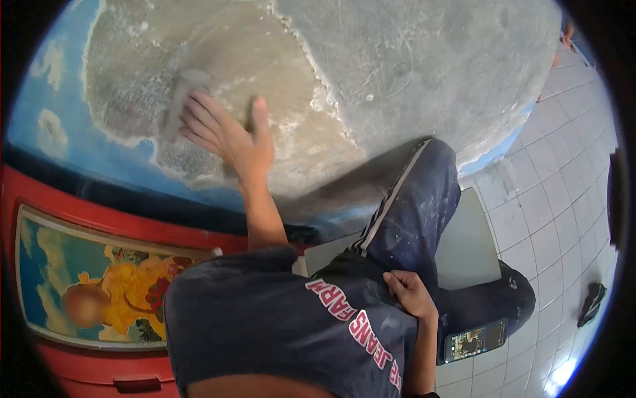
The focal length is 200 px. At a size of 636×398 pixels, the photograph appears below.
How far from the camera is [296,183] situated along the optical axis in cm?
52.9

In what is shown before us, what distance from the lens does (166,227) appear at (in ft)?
1.391

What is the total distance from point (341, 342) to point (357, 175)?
45.4cm

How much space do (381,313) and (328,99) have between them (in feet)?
1.125

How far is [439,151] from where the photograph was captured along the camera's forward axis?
38.4 centimetres

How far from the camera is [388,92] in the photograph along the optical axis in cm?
28.1

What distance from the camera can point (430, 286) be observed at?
14.41 inches

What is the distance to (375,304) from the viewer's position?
0.917 feet

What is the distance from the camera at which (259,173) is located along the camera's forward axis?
297 millimetres

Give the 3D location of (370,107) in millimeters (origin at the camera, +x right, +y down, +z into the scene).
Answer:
(98, -159, 314)

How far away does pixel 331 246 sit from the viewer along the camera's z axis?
64.7cm

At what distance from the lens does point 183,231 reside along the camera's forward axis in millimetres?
421

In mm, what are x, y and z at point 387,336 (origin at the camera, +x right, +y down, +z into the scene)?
(120, 219, 260)

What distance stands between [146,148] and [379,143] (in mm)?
470

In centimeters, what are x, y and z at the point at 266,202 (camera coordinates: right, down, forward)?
(-7.7, 0.4, 33.0)

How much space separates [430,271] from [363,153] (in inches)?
12.14
